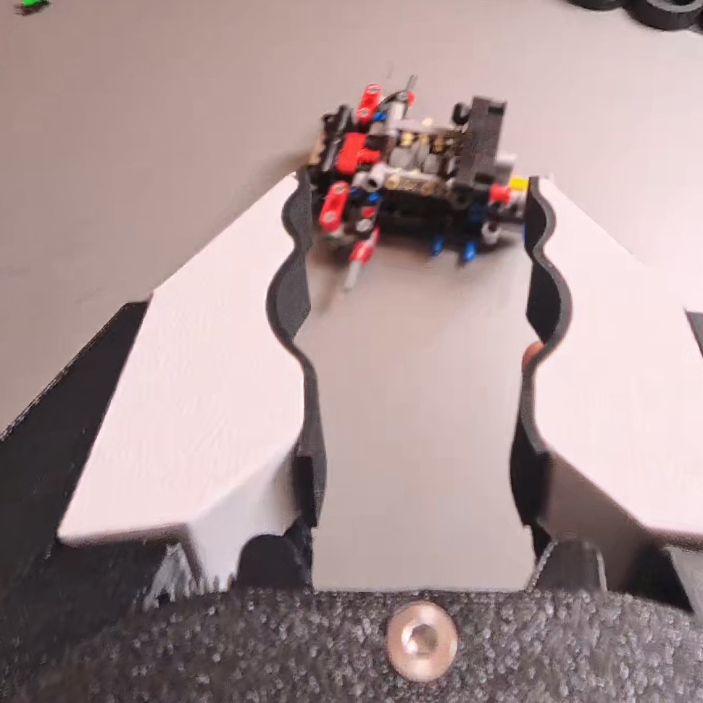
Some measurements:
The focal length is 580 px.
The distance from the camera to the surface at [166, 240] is 29 cm.
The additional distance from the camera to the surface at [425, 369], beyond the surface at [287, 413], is 18 cm.
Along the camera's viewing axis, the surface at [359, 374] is 26 cm out.
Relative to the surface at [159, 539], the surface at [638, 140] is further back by 21 cm.
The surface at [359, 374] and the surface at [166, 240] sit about 12 cm from each other.
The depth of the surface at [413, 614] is 6 cm.
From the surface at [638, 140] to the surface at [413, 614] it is 30 cm.
